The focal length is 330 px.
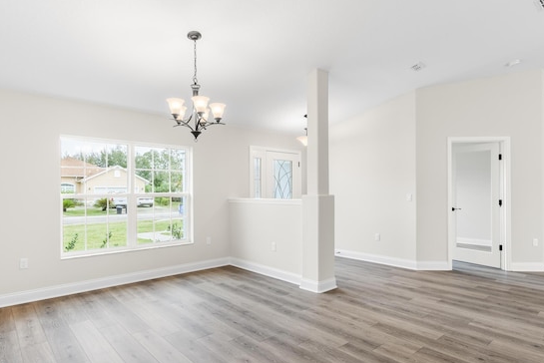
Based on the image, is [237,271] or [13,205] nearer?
[13,205]

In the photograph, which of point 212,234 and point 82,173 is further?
point 212,234

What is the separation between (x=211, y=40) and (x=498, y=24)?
3158 mm

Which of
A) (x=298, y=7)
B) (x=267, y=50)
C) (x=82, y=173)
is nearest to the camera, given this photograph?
(x=298, y=7)

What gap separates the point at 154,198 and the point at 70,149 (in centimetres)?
132

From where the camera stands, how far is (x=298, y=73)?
431 cm

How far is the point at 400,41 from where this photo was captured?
12.5 feet

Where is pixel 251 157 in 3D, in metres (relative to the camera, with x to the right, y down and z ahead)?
(-0.40, -0.46, 6.21)

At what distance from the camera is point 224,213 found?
18.9 ft

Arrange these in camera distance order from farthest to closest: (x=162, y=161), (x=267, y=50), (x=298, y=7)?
(x=162, y=161) > (x=267, y=50) > (x=298, y=7)

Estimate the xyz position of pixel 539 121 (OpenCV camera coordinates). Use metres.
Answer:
(4.11, -0.93, 5.11)

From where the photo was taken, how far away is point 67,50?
128 inches

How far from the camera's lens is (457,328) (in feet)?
9.96

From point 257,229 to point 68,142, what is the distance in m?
2.93

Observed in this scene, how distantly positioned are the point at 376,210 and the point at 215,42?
400cm

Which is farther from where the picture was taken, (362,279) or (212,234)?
(212,234)

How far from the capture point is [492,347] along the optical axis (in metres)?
2.66

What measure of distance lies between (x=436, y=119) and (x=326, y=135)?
2.19m

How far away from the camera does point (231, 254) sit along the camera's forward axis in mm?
5800

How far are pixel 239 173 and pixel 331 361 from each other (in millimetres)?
4016

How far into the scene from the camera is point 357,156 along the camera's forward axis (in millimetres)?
6260

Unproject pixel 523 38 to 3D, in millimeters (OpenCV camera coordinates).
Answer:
(3076, -1750, 4093)

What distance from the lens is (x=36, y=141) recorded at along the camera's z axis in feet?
13.0
